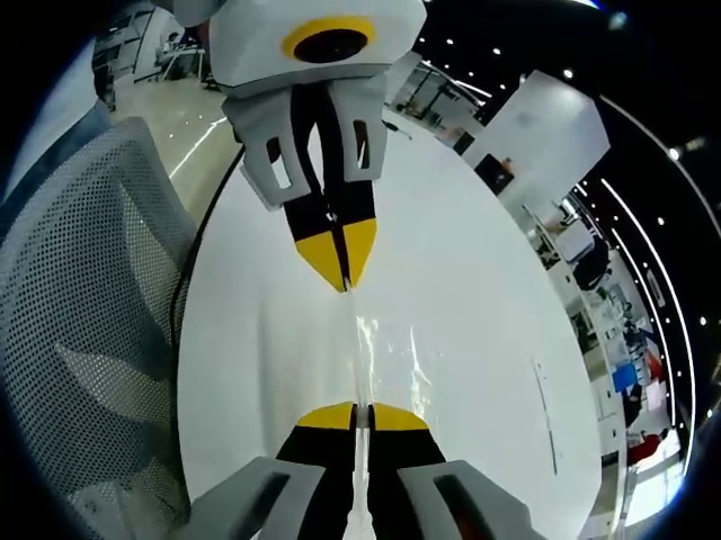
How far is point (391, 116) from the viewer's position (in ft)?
3.693

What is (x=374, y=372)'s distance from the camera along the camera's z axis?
0.758 feet

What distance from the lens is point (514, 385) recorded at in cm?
32.4

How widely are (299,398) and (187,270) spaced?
0.601 feet

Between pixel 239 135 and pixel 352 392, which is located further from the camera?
pixel 352 392

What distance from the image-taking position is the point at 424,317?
0.308 metres

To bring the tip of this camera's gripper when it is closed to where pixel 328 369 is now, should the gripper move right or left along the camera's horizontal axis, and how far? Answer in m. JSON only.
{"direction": "left", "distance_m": 0.043}

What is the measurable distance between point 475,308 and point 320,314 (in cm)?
28.2

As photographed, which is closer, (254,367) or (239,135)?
(239,135)

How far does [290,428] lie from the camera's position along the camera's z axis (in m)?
0.165

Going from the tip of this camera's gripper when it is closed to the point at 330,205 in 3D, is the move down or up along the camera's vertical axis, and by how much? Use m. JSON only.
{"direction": "up", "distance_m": 0.099}

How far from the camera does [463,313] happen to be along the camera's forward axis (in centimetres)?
35.7

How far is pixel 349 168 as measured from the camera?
0.113 metres

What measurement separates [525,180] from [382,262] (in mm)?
2467

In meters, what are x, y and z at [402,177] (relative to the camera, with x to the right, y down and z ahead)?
(0.106, -0.279, 0.559)

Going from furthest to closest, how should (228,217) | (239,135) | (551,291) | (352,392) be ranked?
(551,291) → (228,217) → (352,392) → (239,135)

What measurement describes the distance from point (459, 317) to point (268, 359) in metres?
0.281

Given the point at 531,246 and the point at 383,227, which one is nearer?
the point at 383,227

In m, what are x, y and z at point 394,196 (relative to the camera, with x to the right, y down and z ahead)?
(0.069, -0.186, 0.467)

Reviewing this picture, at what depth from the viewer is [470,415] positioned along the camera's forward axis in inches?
9.88

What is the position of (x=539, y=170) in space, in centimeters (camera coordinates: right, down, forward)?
(180.9, -117.5, 169.7)

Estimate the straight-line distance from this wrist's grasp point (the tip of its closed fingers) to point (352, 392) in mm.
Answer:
95

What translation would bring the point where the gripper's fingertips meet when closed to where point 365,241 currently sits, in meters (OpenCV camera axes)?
(-0.009, -0.081, 0.010)

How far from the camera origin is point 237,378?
0.167 metres

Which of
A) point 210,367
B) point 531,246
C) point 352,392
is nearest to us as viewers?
point 210,367

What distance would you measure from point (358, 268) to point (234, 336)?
13.0 cm

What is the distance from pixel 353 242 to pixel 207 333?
15.2 cm
